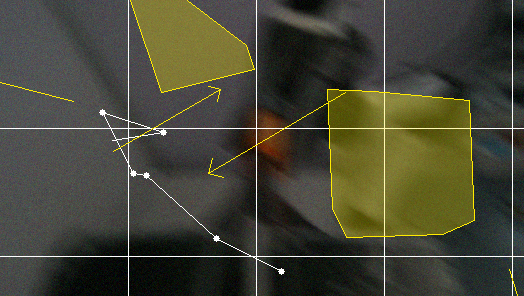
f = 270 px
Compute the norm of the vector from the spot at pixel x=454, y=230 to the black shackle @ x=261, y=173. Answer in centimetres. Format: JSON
{"answer_cm": 71.8}
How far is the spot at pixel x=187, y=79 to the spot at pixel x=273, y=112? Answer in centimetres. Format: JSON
{"answer_cm": 70.1}
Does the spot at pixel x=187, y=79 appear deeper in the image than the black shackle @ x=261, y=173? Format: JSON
{"answer": true}
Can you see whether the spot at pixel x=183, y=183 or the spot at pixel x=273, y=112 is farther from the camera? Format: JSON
{"answer": "spot at pixel x=183, y=183"}
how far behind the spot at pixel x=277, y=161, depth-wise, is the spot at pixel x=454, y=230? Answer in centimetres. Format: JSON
{"answer_cm": 50.3}
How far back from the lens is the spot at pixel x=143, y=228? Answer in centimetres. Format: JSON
{"answer_cm": 84.9}
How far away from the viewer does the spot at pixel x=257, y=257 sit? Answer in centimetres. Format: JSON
{"answer_cm": 9.7}
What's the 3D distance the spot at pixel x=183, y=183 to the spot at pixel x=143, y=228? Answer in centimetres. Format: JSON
{"answer_cm": 20.1}
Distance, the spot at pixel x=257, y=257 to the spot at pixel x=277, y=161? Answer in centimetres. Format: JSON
{"answer_cm": 5.5}
